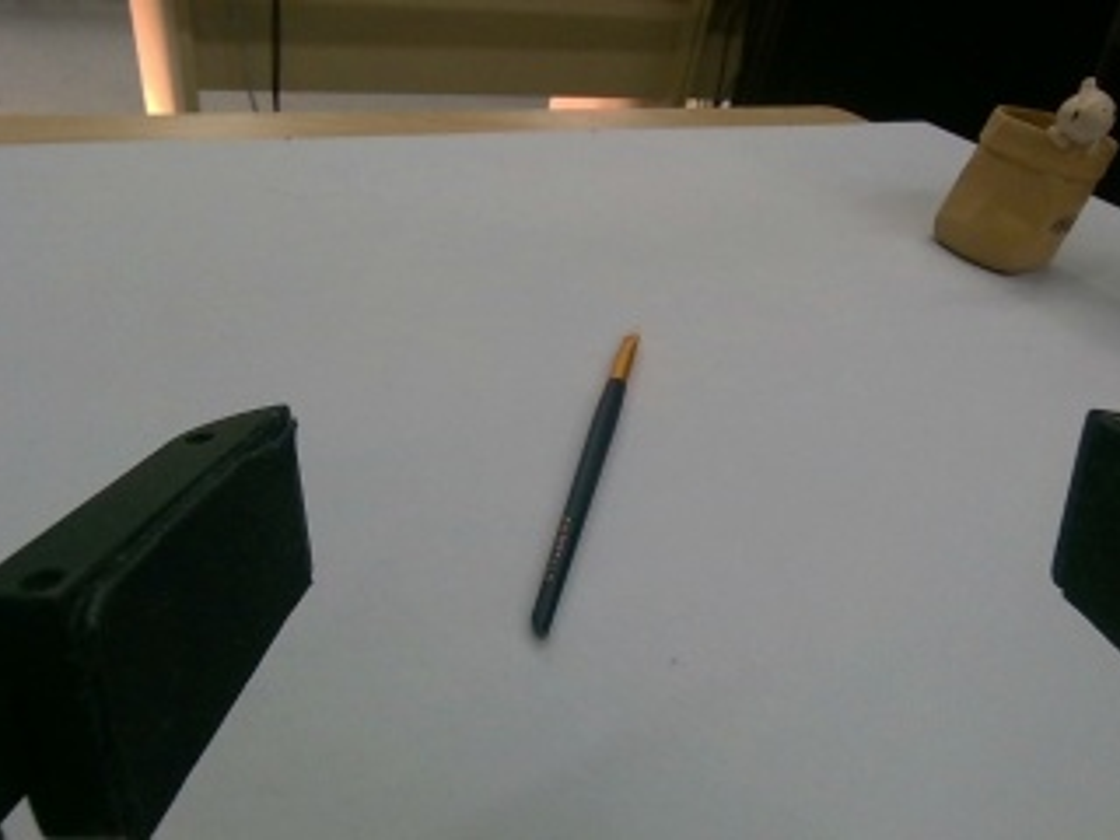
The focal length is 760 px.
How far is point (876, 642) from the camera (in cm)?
19.7
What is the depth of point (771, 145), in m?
0.56
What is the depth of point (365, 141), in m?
0.41
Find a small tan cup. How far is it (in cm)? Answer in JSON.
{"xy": [1027, 183], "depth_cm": 41.2}
